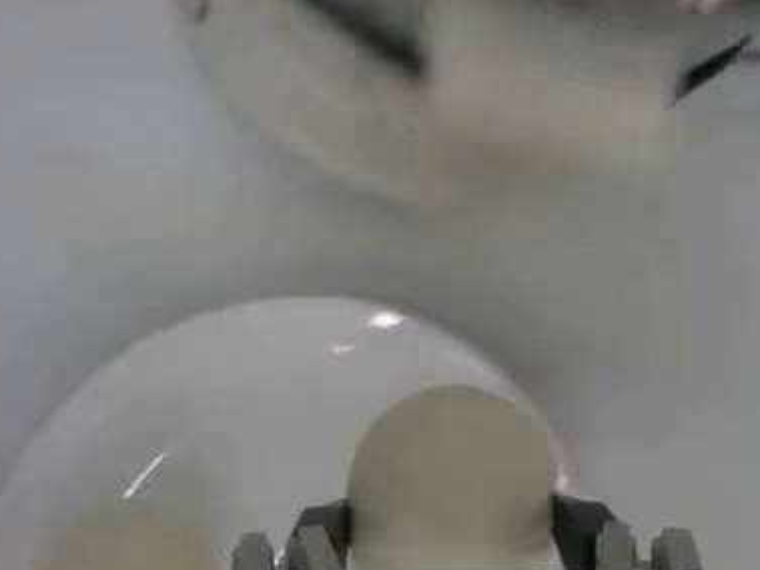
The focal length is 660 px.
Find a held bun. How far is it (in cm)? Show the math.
Position in the image: (450, 478)
Edges: (347, 481), (554, 481)
Span in the image = 554 − 347 = 207 px
Real span ≈ 6.9 cm
Distance = focal length × real span / span in the image = 660 × 6.9 / 207 = 22.0 cm
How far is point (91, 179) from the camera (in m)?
0.335
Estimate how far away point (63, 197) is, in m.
0.331
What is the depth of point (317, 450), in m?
0.355
